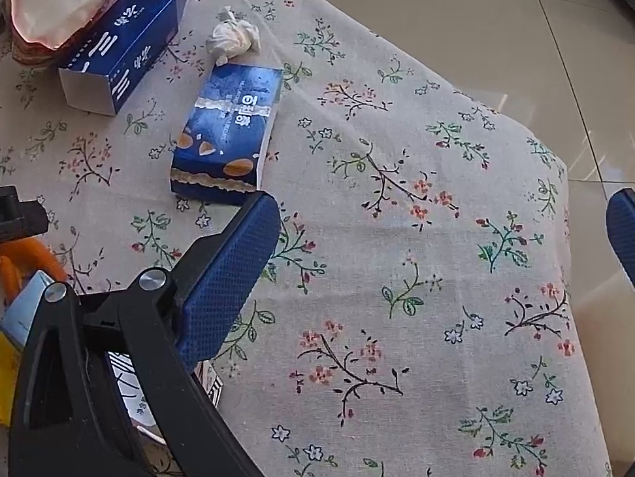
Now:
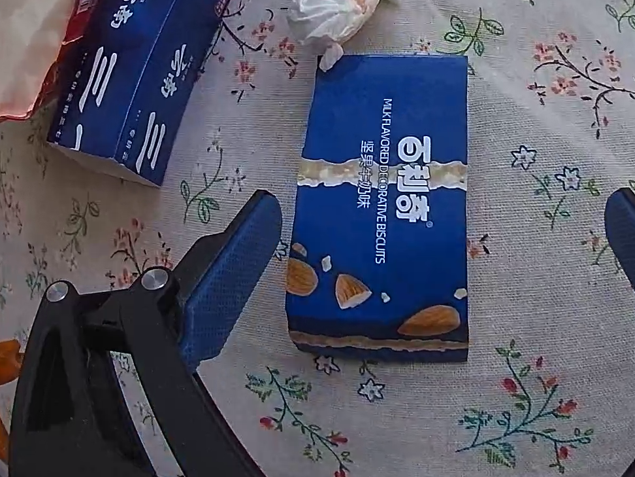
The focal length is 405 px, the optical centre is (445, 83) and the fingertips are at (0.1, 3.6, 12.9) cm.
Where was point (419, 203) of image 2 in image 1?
[246, 119]
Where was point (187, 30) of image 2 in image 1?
[153, 39]
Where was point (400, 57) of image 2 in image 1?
[253, 66]
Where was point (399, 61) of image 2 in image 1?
[251, 67]
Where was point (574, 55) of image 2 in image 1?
[349, 90]
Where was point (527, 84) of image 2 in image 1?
[317, 97]
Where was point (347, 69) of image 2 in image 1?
[227, 67]
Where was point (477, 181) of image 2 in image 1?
[278, 130]
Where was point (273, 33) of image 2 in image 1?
[194, 56]
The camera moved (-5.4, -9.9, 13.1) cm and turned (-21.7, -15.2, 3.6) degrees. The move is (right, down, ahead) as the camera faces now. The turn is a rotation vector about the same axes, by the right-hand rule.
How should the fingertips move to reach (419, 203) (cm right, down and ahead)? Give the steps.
Match in image 1: (246, 119)
Lens distortion: large, but it has little effect on this depth
Without the rotation = (246, 119) rotated by (21.7, 15.2, -3.6) degrees = (361, -26)
Shift in y = -26 − 203 = -229 px
Pixels from centre = -26 − 83 = -109 px
Depth = (focal length × move down − pixels from centre × move ahead) / shift = (405 × (-9.9) − (-109) × 13.1) / (-229) = (-4009.5 − (-1427.9)) / (-229) = -2581.6 / (-229) = 11.3 cm
Right of the camera = (x − centre x) × depth / focal length = (419 − 445) × 11.3 / 405 = -0.7 cm
Down from the camera = (y − centre y) × depth / focal length = (203 − 83) × 11.3 / 405 = 3.3 cm
From the fingertips = (right, down, depth) − fingertips = (-0.7, 3.3, 11.3) − (0.1, 3.6, 12.9) = (-0.8, -0.3, -1.6) cm
Between the fingers? yes
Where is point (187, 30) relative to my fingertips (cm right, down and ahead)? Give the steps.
Match in image 1: (153, 39)
Lens distortion: large, but it has little effect on this depth
Without the rotation = (153, 39) rotated by (21.7, 15.2, -3.6) degrees = (266, -97)
Shift in y = -97 − 30 = -127 px
Pixels from centre = -97 − 83 = -180 px
Depth = (focal length × move down − pixels from centre × move ahead) / shift = (405 × (-9.9) − (-180) × 13.1) / (-127) = (-4009.5 − (-2358)) / (-127) = -1651.5 / (-127) = 13.0 cm
Right of the camera ≈ -9.9 cm
Down from the camera ≈ -2.0 cm
From the fingertips = (right, down, depth) − fingertips = (-9.9, -2.0, 13.0) − (0.1, 3.6, 12.9) = (-10.0, -5.6, 0.1) cm
Between the fingers? no
